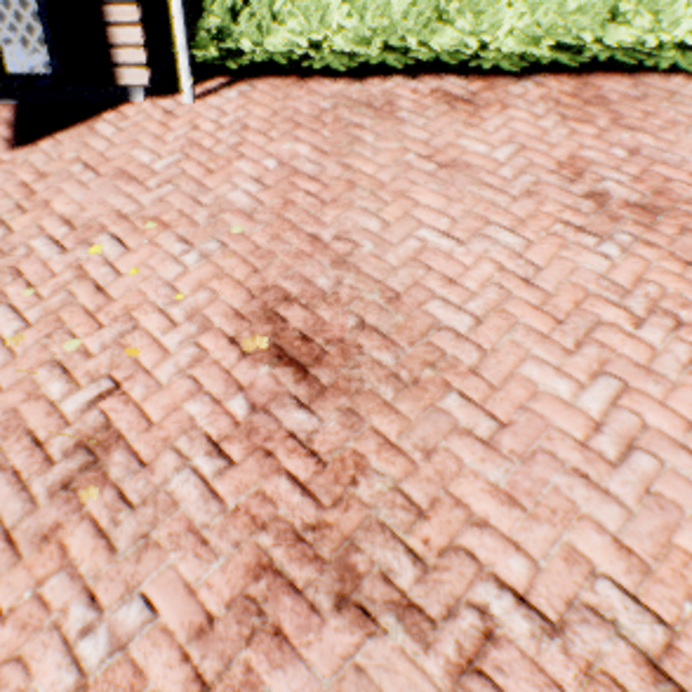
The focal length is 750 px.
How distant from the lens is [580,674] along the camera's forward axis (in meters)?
3.04

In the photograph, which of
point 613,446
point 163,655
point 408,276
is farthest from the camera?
point 408,276

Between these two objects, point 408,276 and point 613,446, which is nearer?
point 613,446

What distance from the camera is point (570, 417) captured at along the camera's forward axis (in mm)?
3909

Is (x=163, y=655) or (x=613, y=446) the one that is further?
(x=613, y=446)

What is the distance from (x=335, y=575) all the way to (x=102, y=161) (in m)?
4.00

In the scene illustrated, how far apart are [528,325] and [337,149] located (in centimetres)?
235

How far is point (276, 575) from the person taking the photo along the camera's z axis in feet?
10.8

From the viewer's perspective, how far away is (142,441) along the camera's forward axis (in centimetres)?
379

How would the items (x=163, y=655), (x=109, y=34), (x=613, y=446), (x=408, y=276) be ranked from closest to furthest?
(x=163, y=655), (x=613, y=446), (x=408, y=276), (x=109, y=34)

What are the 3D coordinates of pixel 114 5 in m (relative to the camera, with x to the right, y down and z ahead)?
(-1.97, -2.89, 5.91)

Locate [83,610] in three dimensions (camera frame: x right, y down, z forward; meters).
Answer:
(-1.08, 1.06, 3.18)

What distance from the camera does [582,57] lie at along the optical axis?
22.4ft

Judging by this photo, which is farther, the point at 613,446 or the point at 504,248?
the point at 504,248

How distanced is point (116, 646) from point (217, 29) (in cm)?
521

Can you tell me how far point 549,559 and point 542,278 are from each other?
188 cm

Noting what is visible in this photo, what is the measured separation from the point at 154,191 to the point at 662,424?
12.1ft

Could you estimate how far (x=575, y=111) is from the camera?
247 inches

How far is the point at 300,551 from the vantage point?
11.1 feet

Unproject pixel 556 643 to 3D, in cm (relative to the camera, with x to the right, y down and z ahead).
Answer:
(78, 109, 312)

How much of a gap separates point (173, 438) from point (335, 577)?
108cm

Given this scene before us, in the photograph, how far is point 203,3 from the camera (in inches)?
252

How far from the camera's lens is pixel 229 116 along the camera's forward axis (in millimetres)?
6352
